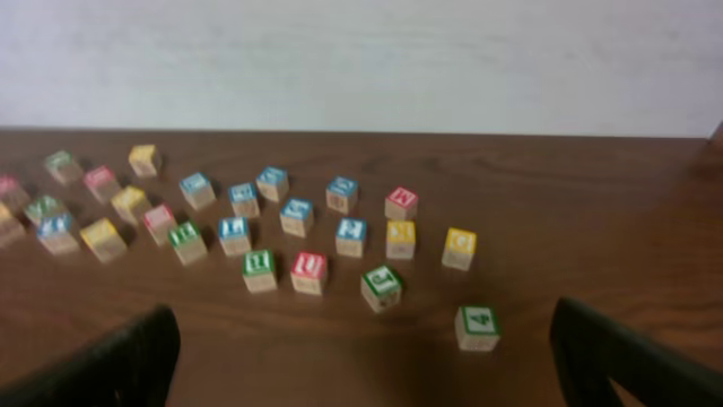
**Question:** Tell me the width of the cube at pixel <476, 321> in the real world.
1) 0.020 meters
2) 0.075 meters
3) 0.146 meters
4) 0.038 meters
**Answer:** 4

**Question:** please estimate depth for the cube at pixel <476, 321>
1) 0.335 meters
2) 0.190 meters
3) 0.590 meters
**Answer:** 1

